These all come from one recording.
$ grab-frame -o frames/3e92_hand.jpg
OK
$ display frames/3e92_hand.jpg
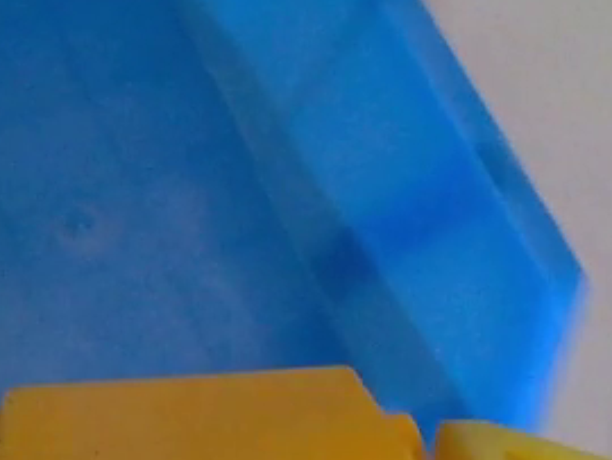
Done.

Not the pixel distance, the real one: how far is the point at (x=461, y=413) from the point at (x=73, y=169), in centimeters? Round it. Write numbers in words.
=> Fourteen centimetres
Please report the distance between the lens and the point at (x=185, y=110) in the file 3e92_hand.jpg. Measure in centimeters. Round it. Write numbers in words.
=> Twenty-nine centimetres
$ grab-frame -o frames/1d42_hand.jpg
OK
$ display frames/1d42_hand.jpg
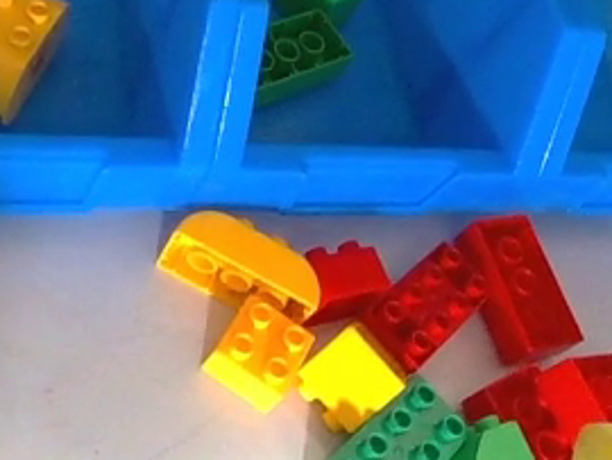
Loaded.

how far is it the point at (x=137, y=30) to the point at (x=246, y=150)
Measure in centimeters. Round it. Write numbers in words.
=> Nine centimetres
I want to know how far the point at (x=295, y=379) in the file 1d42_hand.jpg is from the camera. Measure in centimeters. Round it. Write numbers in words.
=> Thirty-seven centimetres
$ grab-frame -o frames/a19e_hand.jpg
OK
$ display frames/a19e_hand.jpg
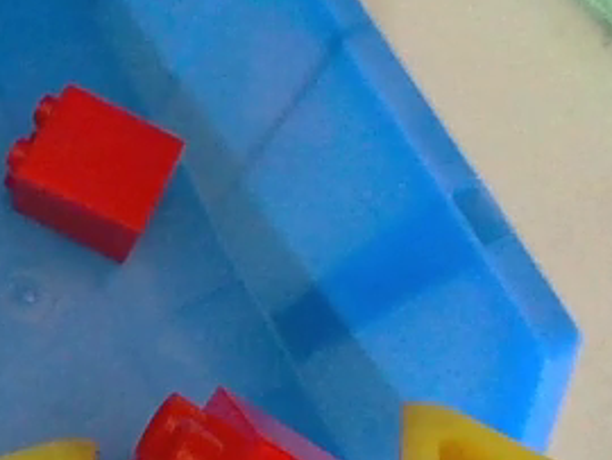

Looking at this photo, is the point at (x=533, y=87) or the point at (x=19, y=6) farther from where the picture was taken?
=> The point at (x=533, y=87)
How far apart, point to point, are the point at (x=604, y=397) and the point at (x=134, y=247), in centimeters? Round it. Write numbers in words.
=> Seventeen centimetres
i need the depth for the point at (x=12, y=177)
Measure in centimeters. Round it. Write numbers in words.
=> Twenty-four centimetres
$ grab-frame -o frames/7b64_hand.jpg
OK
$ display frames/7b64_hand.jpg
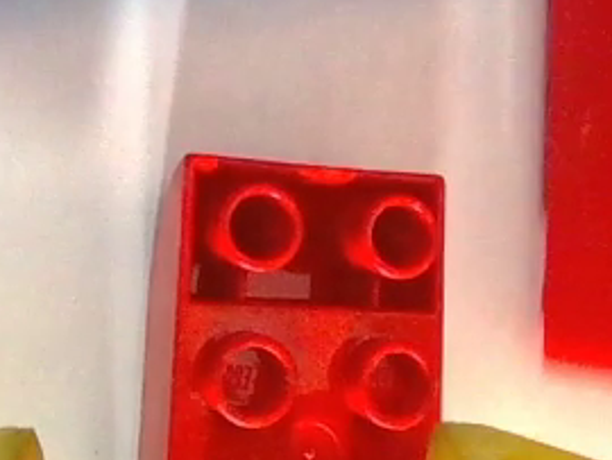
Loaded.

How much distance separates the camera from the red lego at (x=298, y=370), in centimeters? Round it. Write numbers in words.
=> Ten centimetres
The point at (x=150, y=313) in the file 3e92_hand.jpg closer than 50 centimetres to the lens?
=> Yes
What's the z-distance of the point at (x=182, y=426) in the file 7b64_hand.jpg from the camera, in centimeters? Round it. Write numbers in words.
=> Ten centimetres
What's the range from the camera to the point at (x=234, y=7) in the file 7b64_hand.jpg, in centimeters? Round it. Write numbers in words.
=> Twelve centimetres
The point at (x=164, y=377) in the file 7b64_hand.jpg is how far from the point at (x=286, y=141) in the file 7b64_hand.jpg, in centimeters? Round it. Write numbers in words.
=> Four centimetres
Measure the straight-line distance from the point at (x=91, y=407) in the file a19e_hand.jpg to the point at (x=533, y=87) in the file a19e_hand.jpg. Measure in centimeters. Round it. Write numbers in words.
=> Twenty-one centimetres
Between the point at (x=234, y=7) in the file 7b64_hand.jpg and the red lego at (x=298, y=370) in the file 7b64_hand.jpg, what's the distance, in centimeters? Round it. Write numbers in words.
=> Five centimetres
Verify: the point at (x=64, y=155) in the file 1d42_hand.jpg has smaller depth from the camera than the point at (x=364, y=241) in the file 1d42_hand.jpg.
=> Yes
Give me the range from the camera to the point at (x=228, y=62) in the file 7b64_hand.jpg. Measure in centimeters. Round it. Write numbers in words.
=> Twelve centimetres
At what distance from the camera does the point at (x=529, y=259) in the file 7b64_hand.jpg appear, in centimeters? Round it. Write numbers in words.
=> Thirteen centimetres
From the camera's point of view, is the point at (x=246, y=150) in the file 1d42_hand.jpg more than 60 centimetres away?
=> No
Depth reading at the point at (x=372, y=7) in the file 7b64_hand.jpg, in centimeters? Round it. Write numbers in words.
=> Thirteen centimetres
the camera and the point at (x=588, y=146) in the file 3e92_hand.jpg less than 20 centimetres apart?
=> No
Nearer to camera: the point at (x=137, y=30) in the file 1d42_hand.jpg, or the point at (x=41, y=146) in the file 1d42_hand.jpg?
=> The point at (x=41, y=146) in the file 1d42_hand.jpg
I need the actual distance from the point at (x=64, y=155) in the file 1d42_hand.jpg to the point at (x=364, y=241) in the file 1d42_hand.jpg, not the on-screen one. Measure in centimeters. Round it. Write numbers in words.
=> Sixteen centimetres
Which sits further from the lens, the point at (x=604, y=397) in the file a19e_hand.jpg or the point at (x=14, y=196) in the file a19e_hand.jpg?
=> The point at (x=604, y=397) in the file a19e_hand.jpg
